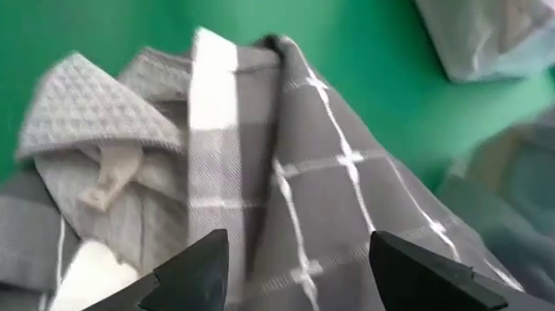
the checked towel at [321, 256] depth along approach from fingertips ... 6 mm
